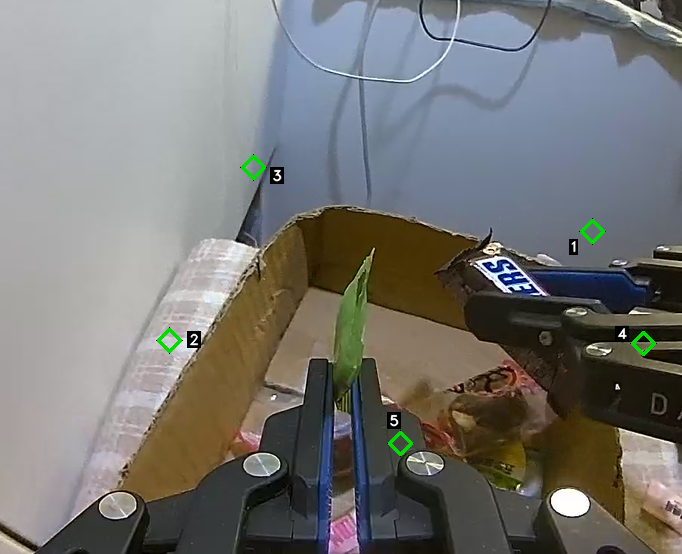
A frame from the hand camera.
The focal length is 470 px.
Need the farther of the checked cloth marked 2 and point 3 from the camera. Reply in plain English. Of the checked cloth marked 2 and point 3, the more distant from the viewpoint is point 3.
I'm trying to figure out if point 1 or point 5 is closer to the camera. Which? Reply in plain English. Checking point 1 against point 5, the one with less depth is point 5.
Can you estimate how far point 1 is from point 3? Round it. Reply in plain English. Taking depth into account, point 3 and point 1 are 52 cm apart.
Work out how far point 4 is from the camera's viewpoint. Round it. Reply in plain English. In this image, the depth of point 4 is roughly 12 cm.
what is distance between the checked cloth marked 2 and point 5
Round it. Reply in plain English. The estimated distance from point 5 to the checked cloth marked 2 is 17 cm.
